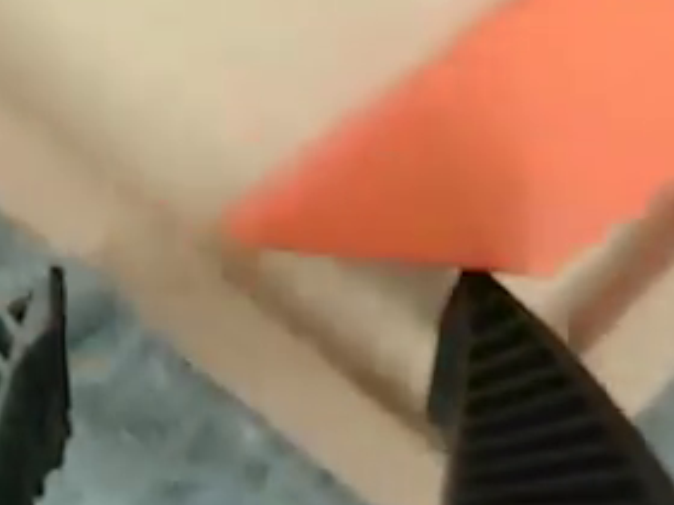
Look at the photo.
How far does the camera sit from pixel column 121, row 429? A rough figure will do. roughly 0.13m
What distance separates pixel column 184, row 280 from the camera? A rough figure will do. roughly 0.12m
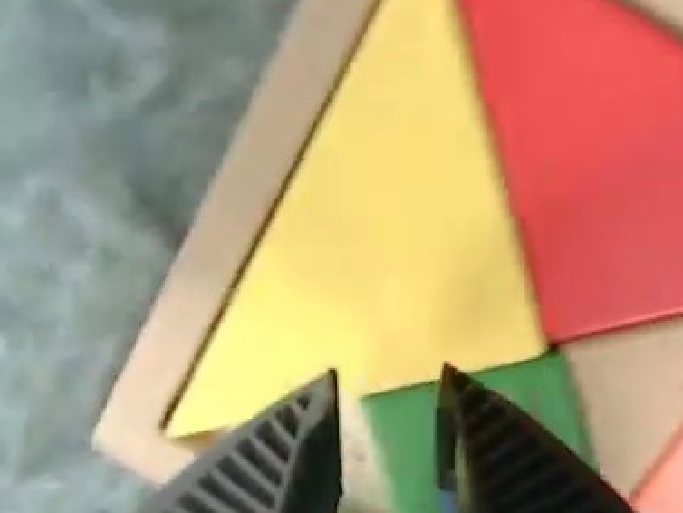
How far does the camera sit from pixel column 348, row 468? A rough figure will do. roughly 0.14m
What distance separates pixel column 265, row 383 from the camera? A rough figure will do. roughly 0.14m
